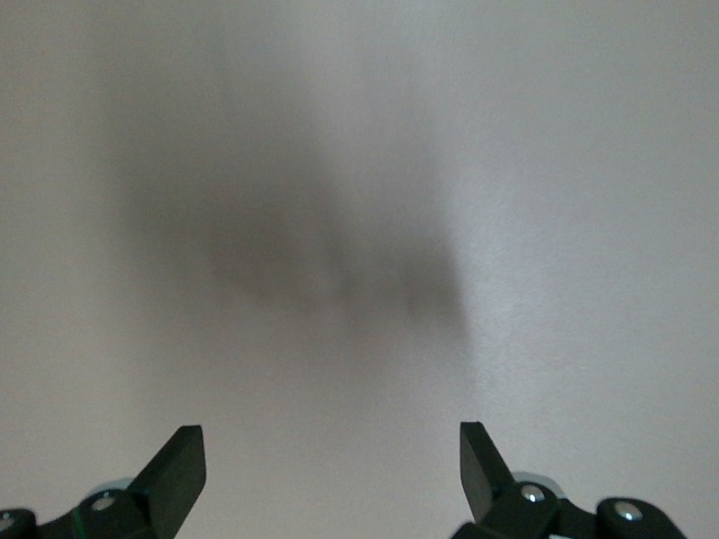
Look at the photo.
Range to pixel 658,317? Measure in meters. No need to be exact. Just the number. 0.26
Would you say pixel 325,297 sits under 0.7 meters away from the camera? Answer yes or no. yes
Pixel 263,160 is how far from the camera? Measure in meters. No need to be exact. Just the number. 0.30
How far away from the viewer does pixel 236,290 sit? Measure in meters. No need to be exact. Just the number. 0.30
